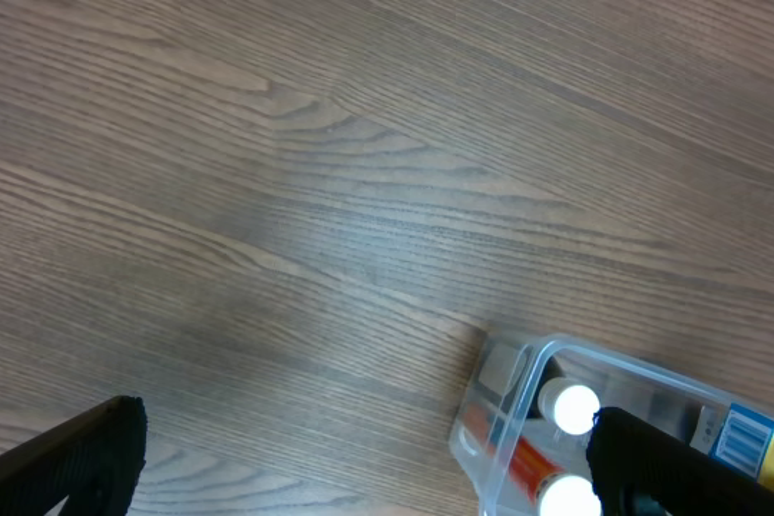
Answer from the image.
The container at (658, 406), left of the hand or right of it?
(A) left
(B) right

(B) right

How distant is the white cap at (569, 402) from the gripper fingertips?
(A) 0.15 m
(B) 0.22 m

(B) 0.22 m

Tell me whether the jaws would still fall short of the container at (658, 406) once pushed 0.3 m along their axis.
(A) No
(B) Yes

(A) No

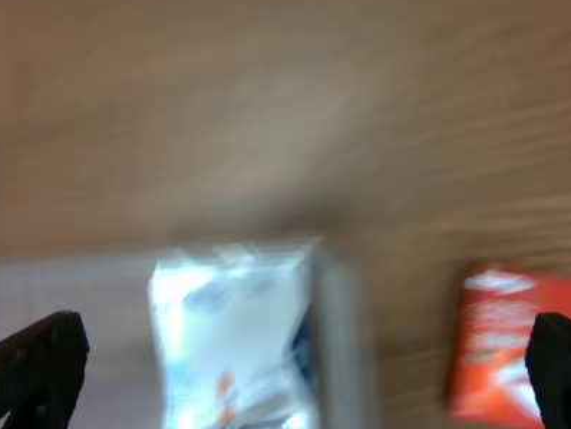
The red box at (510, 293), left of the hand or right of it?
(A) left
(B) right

(B) right

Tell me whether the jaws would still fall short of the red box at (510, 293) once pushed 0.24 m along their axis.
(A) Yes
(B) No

(B) No

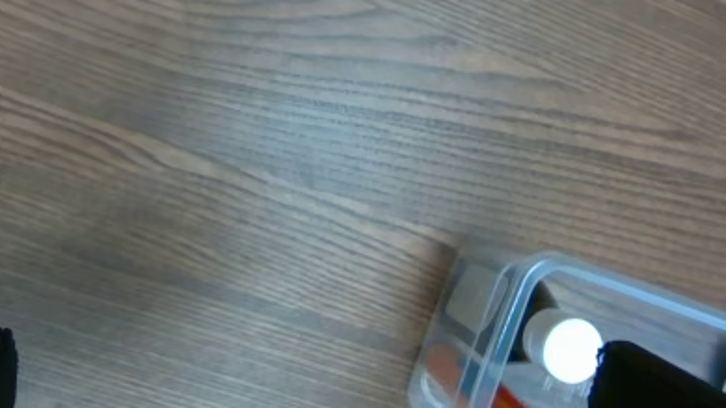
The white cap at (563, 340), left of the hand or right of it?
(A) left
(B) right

(B) right

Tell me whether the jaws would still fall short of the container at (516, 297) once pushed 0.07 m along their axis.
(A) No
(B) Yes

(B) Yes

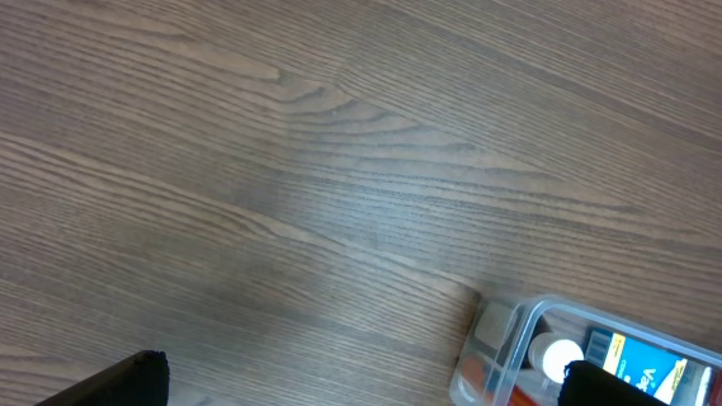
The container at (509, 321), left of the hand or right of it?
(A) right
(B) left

(A) right

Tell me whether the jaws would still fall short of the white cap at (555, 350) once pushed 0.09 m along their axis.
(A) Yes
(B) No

(A) Yes

